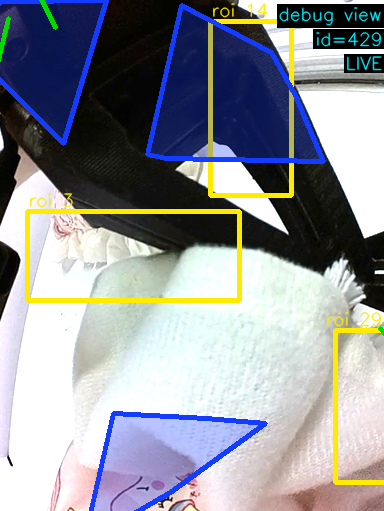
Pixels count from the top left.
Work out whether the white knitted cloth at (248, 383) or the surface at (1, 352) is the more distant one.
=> the surface at (1, 352)
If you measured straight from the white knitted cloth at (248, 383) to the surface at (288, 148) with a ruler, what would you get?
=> 5.2 cm
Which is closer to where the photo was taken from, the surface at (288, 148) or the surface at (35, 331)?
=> the surface at (288, 148)
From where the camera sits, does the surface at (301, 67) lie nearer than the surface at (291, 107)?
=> no
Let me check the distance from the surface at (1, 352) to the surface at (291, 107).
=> 60.5 cm
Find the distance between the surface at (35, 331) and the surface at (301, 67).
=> 49.4 cm
